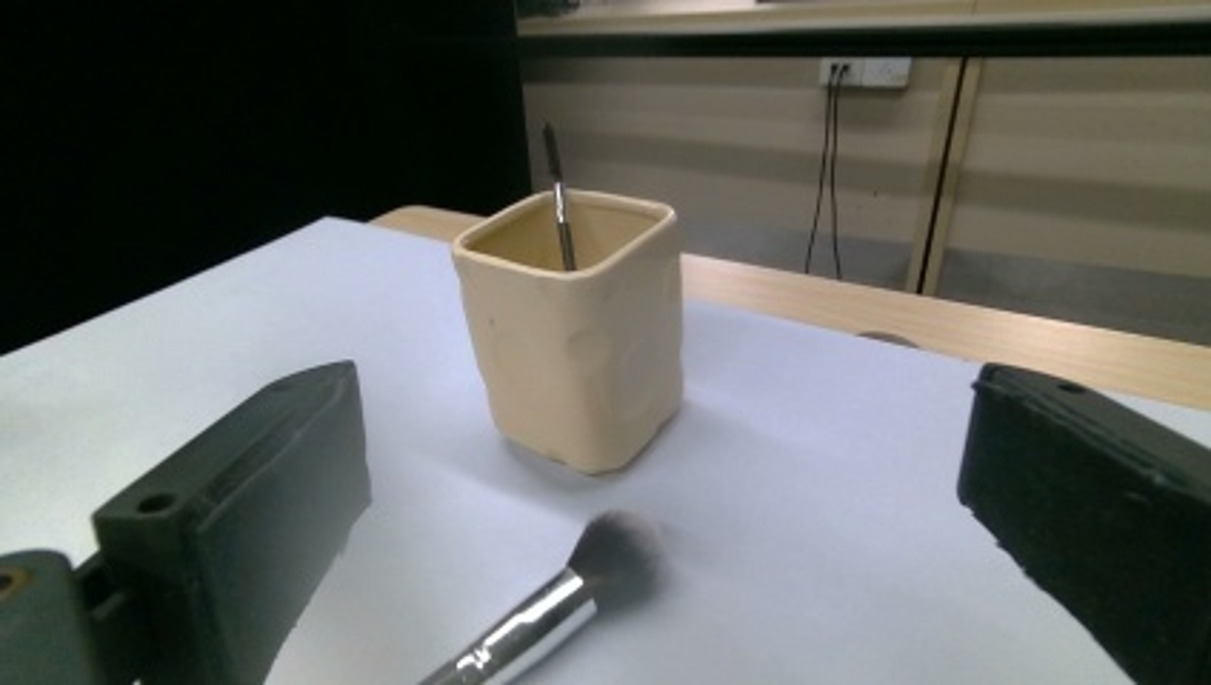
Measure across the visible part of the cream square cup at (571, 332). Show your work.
True span ≈ 9.7 cm
Opposite edges: (469, 332), (681, 332)
Apparent span = 681 − 469 = 212 px
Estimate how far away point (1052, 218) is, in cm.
123.2
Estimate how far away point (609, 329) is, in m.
0.247
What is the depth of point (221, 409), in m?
0.371
